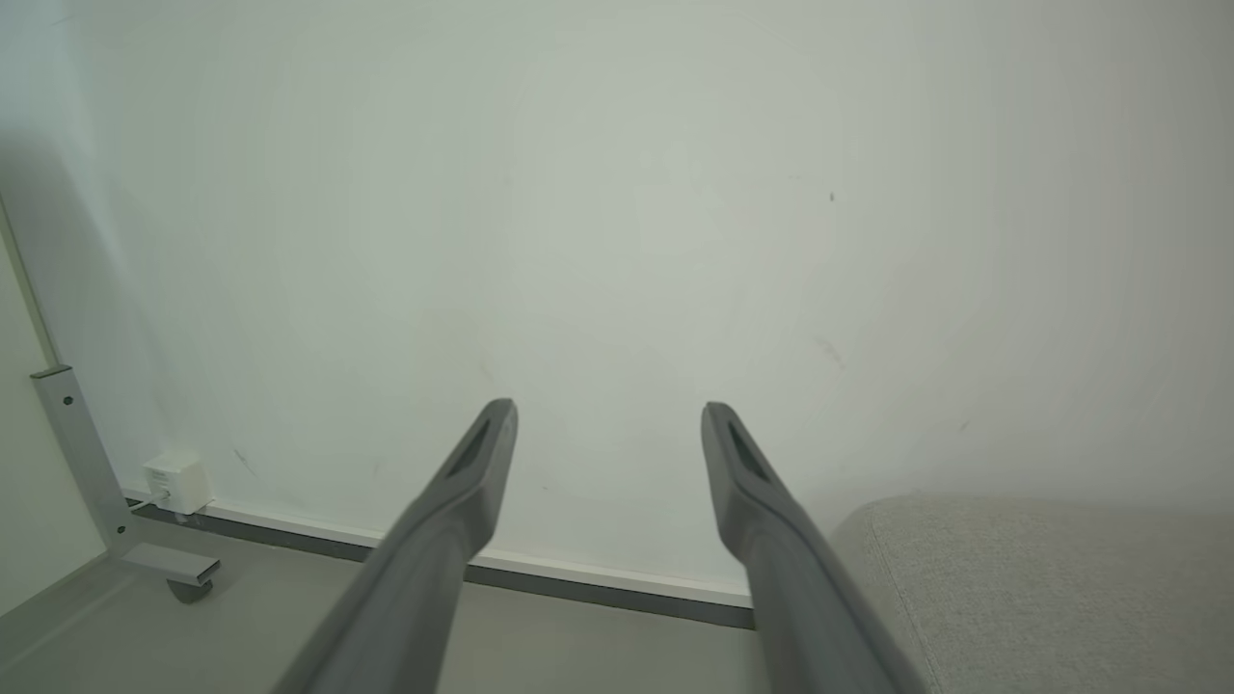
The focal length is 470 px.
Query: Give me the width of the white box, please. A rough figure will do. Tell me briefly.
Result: Somewhere near 10 cm.
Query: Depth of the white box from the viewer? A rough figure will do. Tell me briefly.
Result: Estimated at 77 cm.
